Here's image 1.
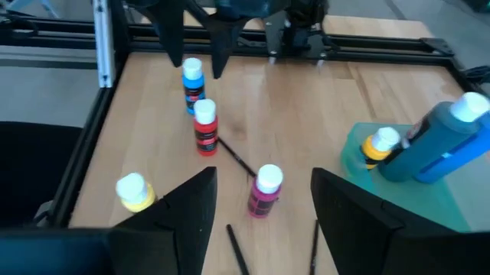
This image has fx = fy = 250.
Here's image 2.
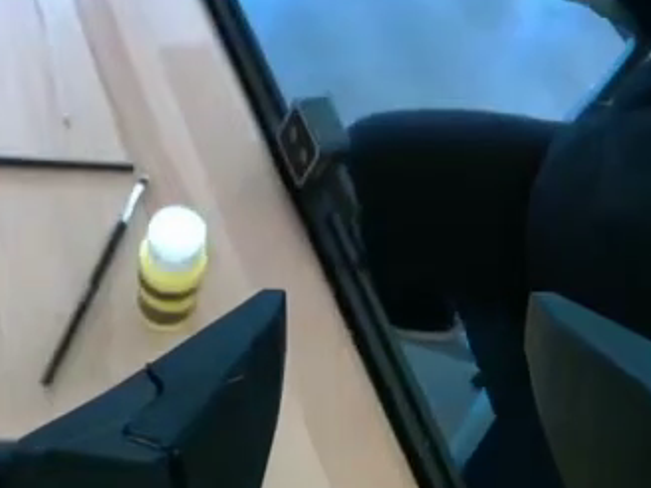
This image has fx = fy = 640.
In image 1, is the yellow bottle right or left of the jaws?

left

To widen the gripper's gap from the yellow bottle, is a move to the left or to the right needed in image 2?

right

